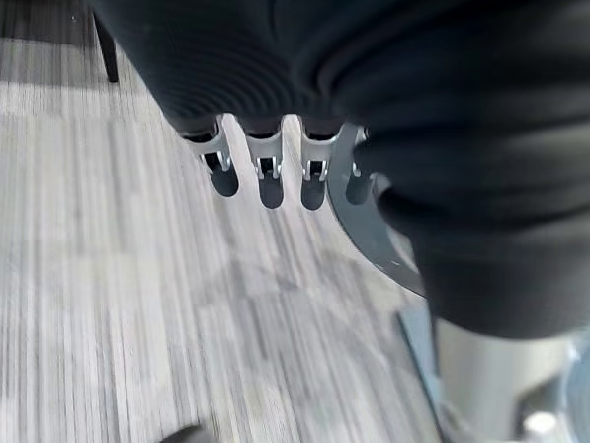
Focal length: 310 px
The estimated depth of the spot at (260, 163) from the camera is 15.6 centimeters.
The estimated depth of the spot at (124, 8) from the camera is 5.4 centimeters.
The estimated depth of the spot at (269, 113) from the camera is 8.0 centimeters.
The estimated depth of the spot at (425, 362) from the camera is 58.2 centimeters.
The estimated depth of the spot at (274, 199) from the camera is 18.8 centimeters.
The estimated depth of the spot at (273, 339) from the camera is 55.3 centimeters.
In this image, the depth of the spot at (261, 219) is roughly 66.4 centimeters.
